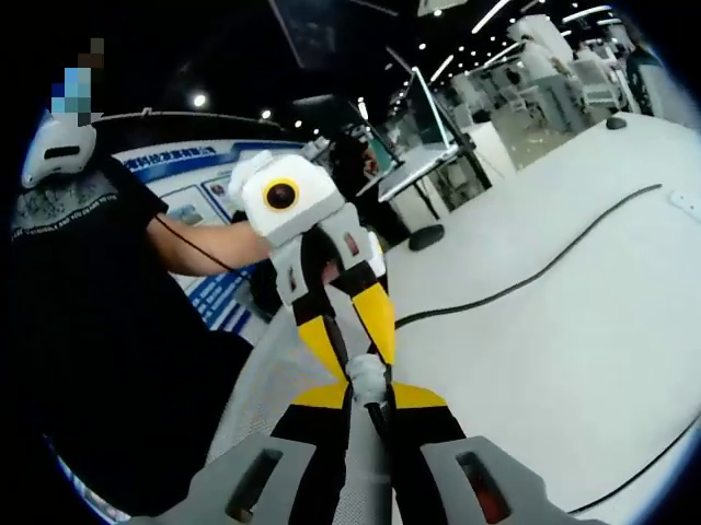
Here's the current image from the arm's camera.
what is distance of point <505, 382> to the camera Its depth is about 0.188 meters.
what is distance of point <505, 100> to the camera Its depth is about 3.025 meters.
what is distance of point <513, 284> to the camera Its depth is about 0.278 meters.
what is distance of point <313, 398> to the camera Its depth is about 0.083 meters.
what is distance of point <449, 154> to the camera Its depth is about 0.506 meters.
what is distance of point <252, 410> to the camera Its depth is about 0.211 meters.
